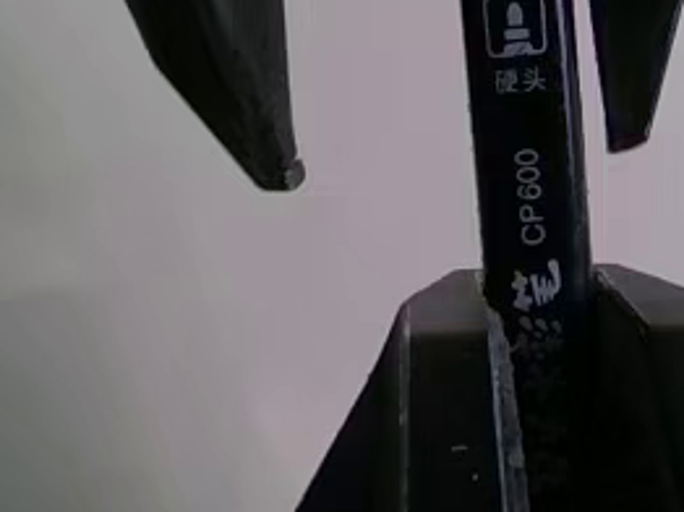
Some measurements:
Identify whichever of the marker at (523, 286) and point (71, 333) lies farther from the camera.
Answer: Point (71, 333) is further.
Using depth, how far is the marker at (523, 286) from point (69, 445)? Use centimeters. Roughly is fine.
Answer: About 8 cm, straight-line.
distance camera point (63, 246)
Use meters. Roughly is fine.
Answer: Close to 0.16 m.
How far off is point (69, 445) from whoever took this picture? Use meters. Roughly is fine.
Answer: Looks like 0.14 m.
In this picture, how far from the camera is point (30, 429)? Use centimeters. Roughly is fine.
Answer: I'd say 14 cm.
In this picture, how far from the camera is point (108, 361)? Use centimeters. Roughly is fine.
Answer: Roughly 15 cm.
